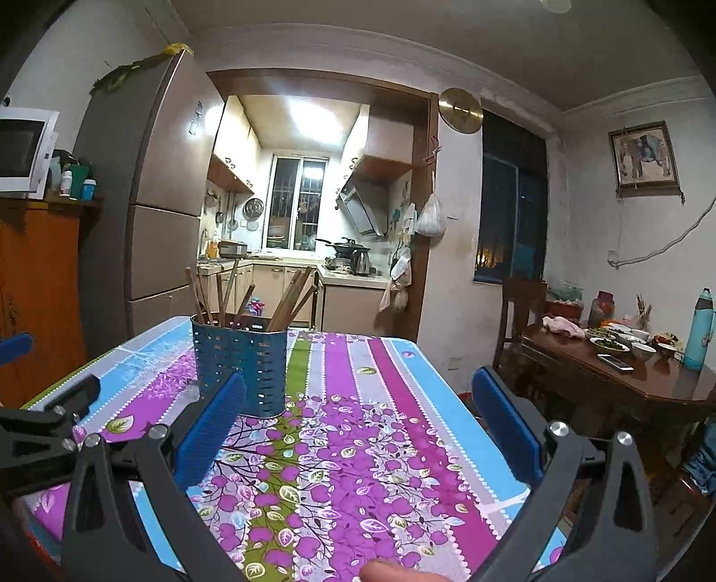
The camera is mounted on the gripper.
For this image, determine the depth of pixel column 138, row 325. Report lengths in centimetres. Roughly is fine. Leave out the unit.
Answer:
78
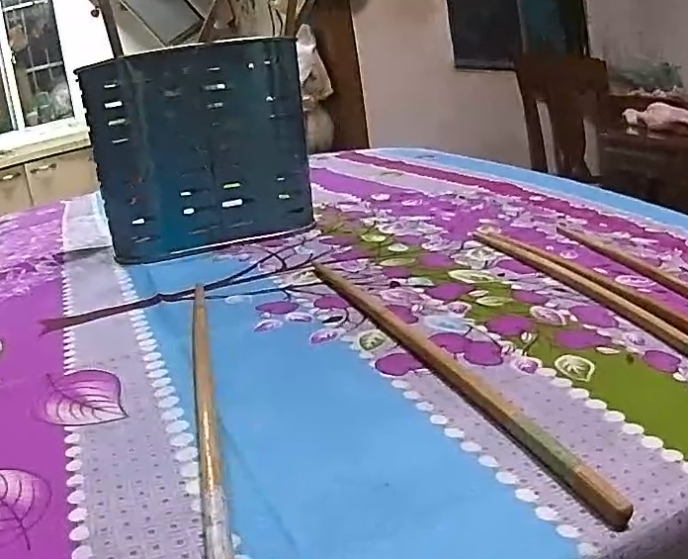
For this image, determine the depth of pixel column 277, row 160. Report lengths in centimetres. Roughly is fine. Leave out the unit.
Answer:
41
